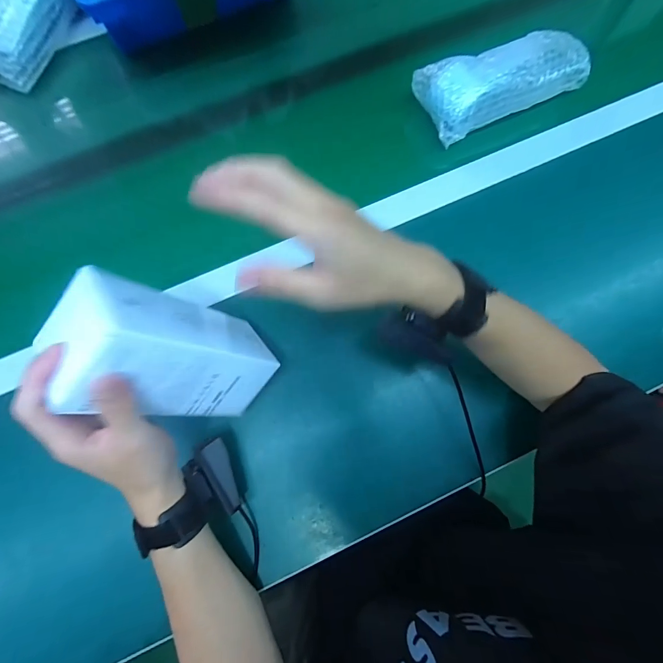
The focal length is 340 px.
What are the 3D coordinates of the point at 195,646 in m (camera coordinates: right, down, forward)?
(-0.112, 0.258, 0.280)

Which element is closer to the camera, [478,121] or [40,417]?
[40,417]

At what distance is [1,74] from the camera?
44.3 centimetres

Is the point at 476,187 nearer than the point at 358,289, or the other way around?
the point at 358,289

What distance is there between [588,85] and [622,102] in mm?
830

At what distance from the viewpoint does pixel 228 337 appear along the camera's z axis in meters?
0.300

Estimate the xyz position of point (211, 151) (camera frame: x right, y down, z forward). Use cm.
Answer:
(-23.0, -34.3, 65.2)

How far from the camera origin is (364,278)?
0.235m

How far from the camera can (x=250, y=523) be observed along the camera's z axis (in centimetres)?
34.9

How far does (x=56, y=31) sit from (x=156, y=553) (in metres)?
0.659

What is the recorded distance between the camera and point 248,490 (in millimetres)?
362

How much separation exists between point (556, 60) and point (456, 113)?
140 mm

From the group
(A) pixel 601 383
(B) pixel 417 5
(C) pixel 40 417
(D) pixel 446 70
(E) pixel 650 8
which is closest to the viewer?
(C) pixel 40 417

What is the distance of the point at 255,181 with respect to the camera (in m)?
0.218

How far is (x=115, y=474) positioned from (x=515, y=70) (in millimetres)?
570

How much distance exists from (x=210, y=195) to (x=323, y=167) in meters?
0.437

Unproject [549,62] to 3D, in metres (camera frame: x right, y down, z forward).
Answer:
(0.261, -0.322, 0.408)

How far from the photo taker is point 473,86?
1.292ft

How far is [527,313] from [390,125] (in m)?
0.389

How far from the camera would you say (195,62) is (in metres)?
0.537

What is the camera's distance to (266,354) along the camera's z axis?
13.00 inches

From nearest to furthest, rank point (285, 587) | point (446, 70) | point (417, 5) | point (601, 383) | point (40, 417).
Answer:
point (40, 417) → point (601, 383) → point (446, 70) → point (285, 587) → point (417, 5)

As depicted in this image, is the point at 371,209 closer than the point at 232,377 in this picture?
No
